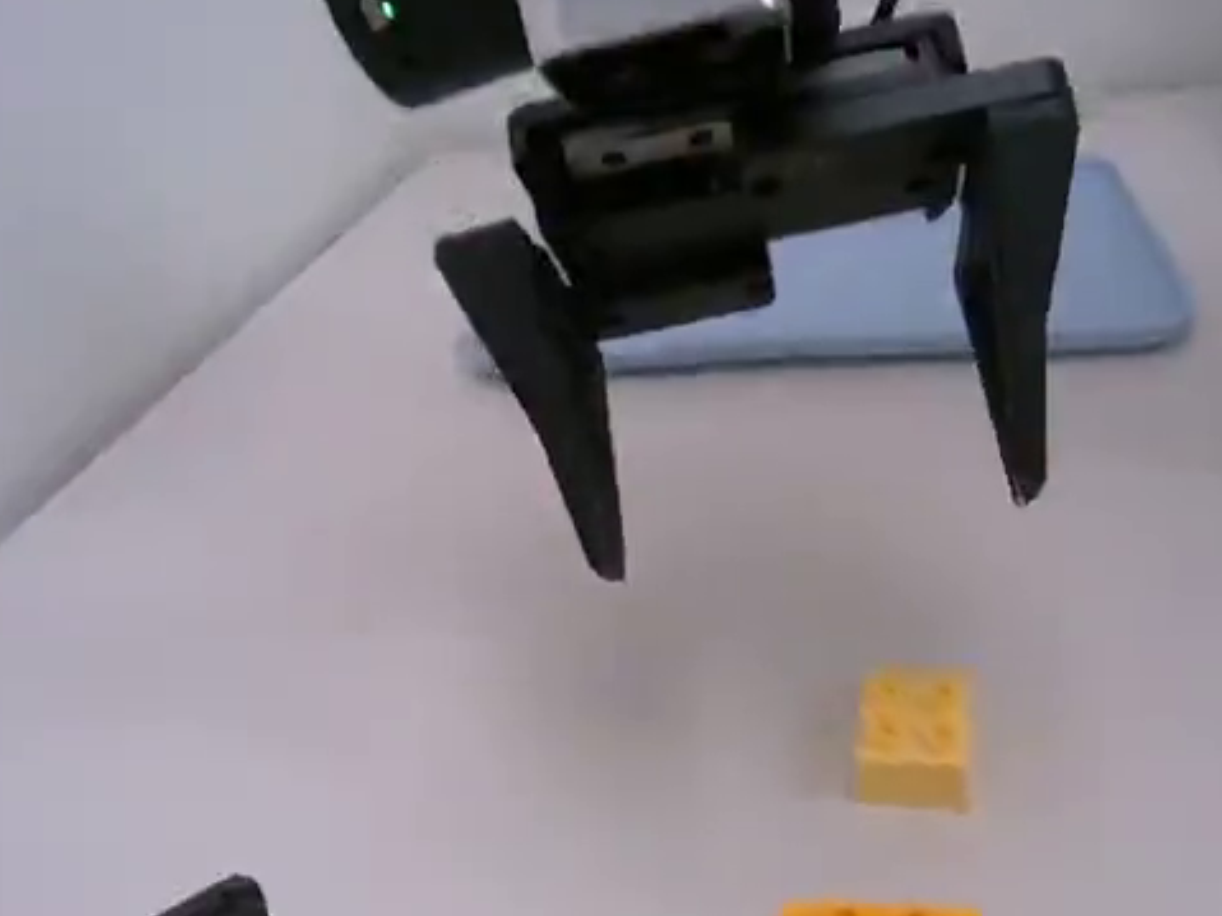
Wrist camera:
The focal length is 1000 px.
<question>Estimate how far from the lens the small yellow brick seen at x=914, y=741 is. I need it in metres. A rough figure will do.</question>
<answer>0.29</answer>
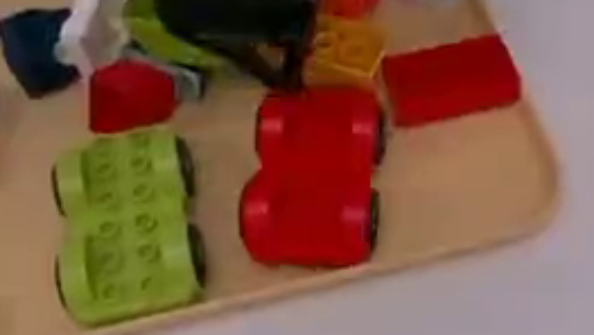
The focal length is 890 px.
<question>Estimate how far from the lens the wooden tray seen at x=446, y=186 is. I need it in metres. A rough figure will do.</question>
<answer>0.43</answer>
